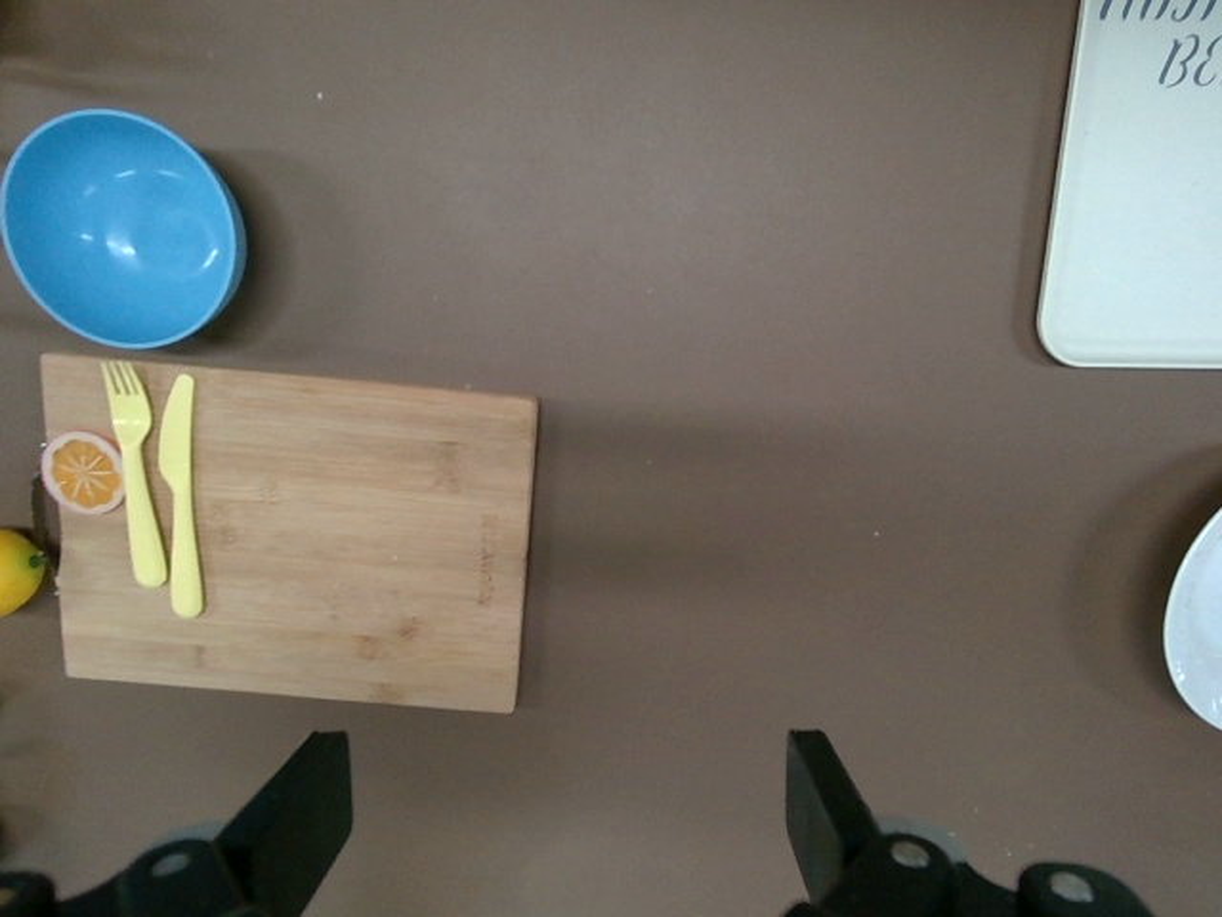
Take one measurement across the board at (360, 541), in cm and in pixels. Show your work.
True size: about 32.3 cm
Edge pixels: (60, 515), (526, 556)
Size in pixels = sqrt((526 - 60)^2 + (556 - 515)^2) = 468 px
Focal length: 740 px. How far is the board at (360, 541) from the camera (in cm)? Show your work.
Depth = focal length * true size / size in pixels = 740 * 32.3 / 468 = 51.1 cm
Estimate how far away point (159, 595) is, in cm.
52.2
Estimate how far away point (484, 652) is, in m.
0.539
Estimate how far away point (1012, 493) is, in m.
0.535
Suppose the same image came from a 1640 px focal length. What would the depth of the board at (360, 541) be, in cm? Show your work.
Depth = focal length * true size / size in pixels = 1640 * 32.3 / 468 = 113.2 cm
